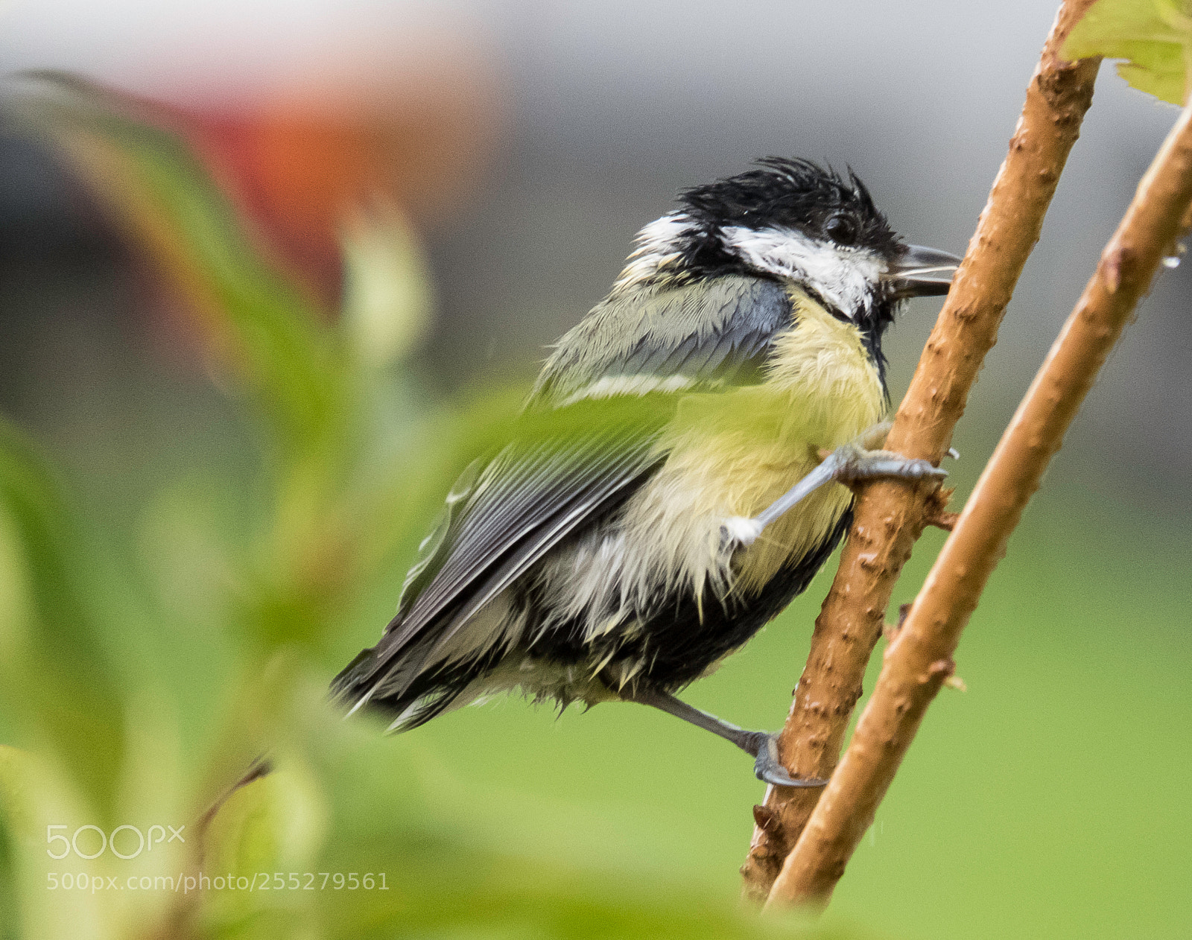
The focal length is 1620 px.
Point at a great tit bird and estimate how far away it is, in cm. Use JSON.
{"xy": [667, 462], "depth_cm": 20.0}
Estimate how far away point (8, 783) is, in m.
0.110
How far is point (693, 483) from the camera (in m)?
0.199
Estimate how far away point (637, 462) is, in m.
0.199
